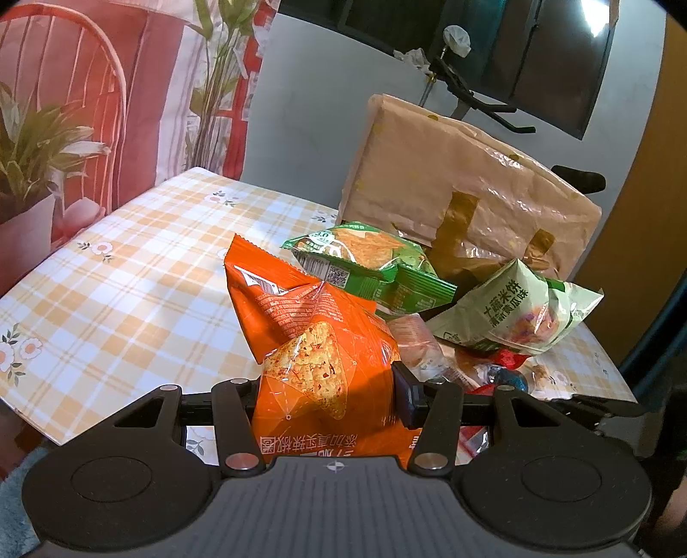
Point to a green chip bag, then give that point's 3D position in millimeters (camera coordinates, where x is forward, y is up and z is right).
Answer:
[365,262], at (232, 20, 22)

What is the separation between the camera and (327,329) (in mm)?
124

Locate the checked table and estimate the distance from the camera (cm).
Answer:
(128,279), 28.7 cm

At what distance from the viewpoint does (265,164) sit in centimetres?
121.7

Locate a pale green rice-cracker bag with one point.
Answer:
[515, 317]

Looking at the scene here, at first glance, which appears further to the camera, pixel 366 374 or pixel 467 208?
pixel 467 208

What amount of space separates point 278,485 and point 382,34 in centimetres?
183.7

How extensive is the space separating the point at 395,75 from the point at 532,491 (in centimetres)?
175.0

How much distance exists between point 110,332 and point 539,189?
434 mm

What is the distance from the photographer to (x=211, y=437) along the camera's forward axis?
0.193m

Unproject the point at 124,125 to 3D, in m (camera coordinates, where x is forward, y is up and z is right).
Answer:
(0.367, 0.251, -0.325)

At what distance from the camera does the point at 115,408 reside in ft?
0.588

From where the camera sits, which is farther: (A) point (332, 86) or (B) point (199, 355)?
(A) point (332, 86)

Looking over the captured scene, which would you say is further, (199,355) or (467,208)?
(467,208)

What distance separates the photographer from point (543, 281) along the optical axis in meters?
0.260

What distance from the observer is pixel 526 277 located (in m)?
0.245

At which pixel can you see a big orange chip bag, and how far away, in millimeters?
[309, 326], 125 millimeters

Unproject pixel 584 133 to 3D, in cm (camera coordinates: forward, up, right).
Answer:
(100.8, 71.8, 114.5)

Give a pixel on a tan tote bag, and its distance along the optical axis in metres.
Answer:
[472,180], 0.280 metres

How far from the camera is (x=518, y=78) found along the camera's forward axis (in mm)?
1248

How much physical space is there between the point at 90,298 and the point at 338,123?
53.24 inches

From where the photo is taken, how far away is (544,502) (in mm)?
39
